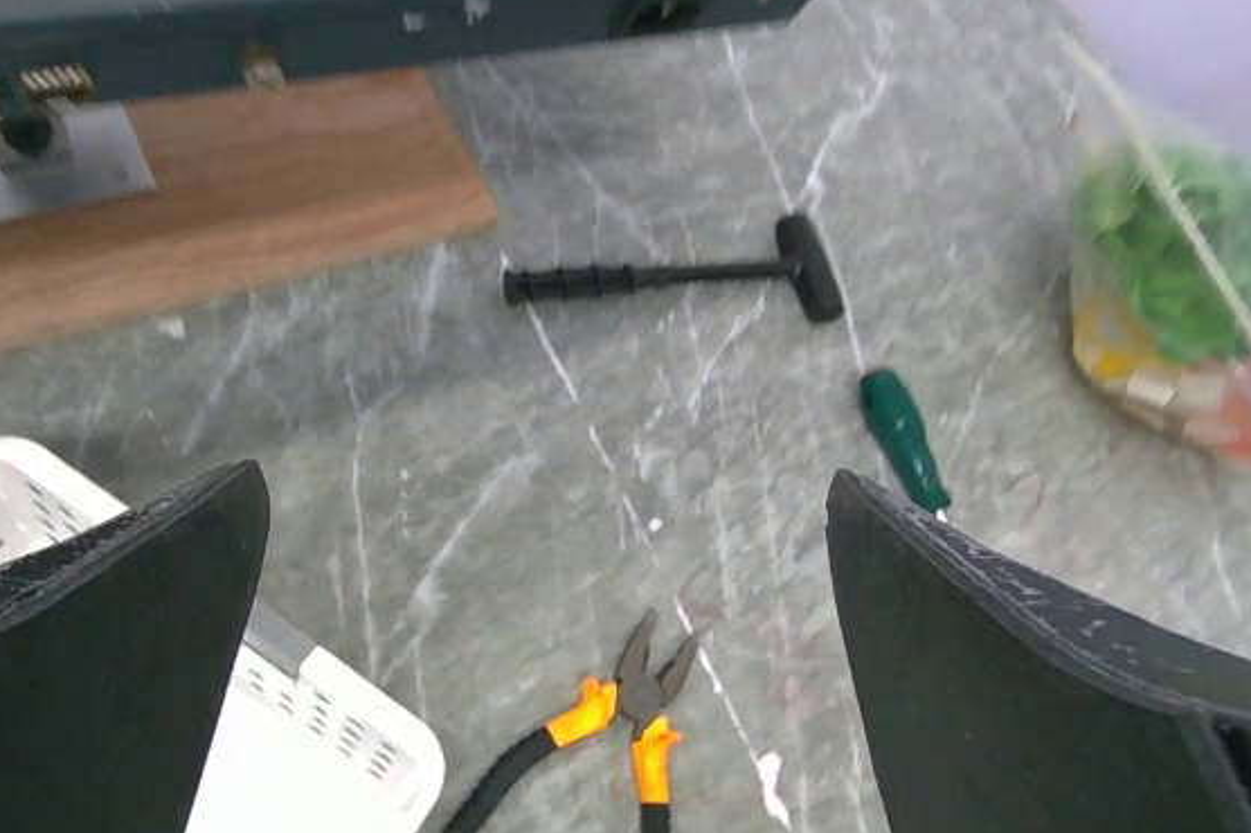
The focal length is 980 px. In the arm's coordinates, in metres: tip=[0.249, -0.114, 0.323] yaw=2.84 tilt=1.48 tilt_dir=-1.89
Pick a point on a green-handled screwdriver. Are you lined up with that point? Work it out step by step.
Green-handled screwdriver: pixel (894, 419)
Spot straight below the gripper: (373, 819)
Offset right in the image ≈ 0.257 m
Offset up in the image ≈ 0.216 m
Image right, in the arm's axes = (cos(yaw), sin(yaw)) = (cos(2.84), sin(2.84)) = (-0.955, 0.297)
Image up, in the arm's axes = (-sin(yaw), cos(yaw)) = (-0.297, -0.955)
Move = offset right × image right + offset up × image up = 0.257 × (-0.955, 0.297) + 0.216 × (-0.297, -0.955) = (-0.310, -0.130) m
Target = tip + move = (0.249, -0.114) + (-0.310, -0.130) = (-0.061, -0.244) m
Distance to move = √((-0.310)² + (-0.130)²) = 0.336 m
Lined up (within 0.02 m)? 0.336 ≥ 0.02, so no
